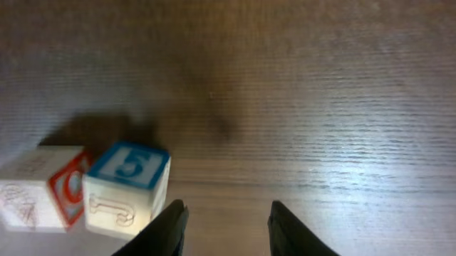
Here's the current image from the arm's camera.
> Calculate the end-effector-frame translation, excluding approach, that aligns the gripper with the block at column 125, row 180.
Needs 0.043 metres left and 0.009 metres up to point at the block at column 125, row 180.
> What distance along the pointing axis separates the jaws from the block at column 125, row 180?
Approximately 0.008 metres.
